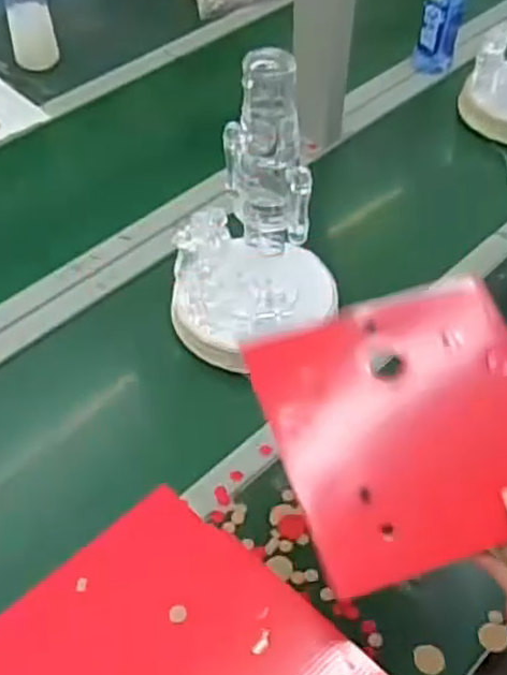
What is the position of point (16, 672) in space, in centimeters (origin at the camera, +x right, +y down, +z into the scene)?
(-17.9, 25.3, 53.7)

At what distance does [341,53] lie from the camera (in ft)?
3.745

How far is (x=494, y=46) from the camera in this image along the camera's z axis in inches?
50.40

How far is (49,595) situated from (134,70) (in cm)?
110.6

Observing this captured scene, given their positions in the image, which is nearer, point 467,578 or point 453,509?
point 453,509

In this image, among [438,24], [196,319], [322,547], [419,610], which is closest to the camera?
[322,547]

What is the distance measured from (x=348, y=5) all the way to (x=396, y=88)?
0.333m

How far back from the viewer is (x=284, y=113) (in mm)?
796

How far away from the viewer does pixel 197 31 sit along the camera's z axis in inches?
60.42

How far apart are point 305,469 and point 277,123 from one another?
15.42 inches

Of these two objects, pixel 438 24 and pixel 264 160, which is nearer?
pixel 264 160

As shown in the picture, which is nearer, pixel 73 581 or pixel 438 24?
pixel 73 581

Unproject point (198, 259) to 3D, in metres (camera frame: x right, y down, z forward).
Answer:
(-0.067, -0.092, 0.916)

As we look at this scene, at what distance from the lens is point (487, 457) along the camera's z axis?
22.82 inches

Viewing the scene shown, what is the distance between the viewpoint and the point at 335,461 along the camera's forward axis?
0.565 metres

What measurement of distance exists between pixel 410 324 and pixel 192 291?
0.357m

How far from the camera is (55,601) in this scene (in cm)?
56.9

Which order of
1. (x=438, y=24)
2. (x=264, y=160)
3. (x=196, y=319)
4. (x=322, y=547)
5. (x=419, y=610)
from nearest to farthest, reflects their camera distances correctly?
(x=322, y=547) → (x=419, y=610) → (x=264, y=160) → (x=196, y=319) → (x=438, y=24)

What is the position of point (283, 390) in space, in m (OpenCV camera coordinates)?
(0.024, 0.043, 0.590)

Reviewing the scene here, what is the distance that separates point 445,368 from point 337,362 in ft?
0.300

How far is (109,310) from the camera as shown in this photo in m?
1.021

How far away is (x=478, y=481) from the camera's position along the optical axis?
0.568m

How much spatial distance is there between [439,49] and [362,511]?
3.531 ft
